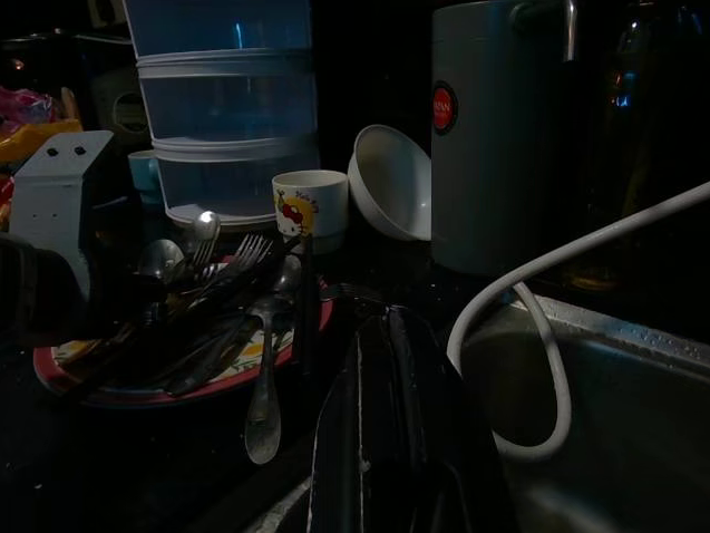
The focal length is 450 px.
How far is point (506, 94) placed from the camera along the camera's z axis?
367mm

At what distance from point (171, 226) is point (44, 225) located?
39.8 centimetres

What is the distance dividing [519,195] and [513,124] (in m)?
0.065

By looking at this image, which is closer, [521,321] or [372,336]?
[372,336]

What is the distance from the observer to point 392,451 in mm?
66

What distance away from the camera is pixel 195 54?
52.6cm

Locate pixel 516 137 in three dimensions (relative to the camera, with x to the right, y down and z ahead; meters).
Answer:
(0.139, -0.110, 0.384)

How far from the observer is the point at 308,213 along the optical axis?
477mm

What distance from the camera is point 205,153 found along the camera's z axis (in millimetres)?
565

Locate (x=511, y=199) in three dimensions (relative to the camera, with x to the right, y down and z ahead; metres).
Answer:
(0.142, -0.061, 0.409)

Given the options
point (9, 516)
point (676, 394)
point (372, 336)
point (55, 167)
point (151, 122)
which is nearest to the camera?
point (372, 336)

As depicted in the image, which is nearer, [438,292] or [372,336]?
[372,336]

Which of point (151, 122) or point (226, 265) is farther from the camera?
point (151, 122)

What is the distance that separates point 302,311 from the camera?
335 millimetres

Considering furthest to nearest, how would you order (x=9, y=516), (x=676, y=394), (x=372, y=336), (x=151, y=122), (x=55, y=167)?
(x=151, y=122), (x=676, y=394), (x=55, y=167), (x=9, y=516), (x=372, y=336)

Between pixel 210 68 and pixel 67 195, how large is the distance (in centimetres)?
34.2

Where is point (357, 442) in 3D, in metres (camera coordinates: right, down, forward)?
(0.000, 0.026, 0.068)

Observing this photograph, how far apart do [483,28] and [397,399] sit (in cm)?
35.6

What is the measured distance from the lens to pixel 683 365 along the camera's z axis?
14.04 inches

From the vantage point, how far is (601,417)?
1.320 feet

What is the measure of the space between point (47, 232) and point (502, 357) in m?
0.355

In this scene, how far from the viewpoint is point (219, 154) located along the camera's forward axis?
1.829 feet

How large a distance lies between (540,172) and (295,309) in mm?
248
